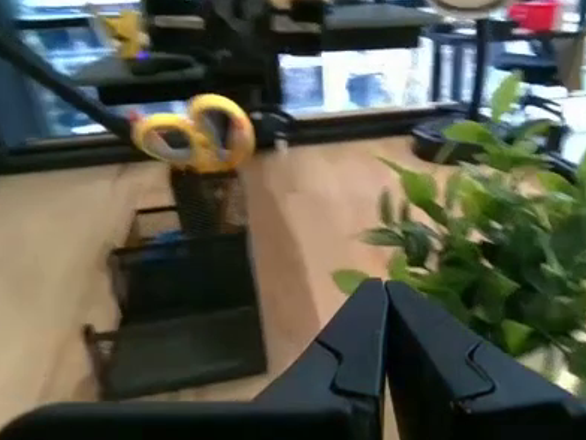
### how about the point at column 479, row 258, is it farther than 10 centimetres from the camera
yes

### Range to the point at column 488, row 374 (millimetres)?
roughly 61 millimetres

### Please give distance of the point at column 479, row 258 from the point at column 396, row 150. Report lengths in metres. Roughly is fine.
roughly 0.48 metres

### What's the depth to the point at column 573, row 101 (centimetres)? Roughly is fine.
roughly 339 centimetres

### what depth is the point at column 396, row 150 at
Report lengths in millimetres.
roughly 682 millimetres

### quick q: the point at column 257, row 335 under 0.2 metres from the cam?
no

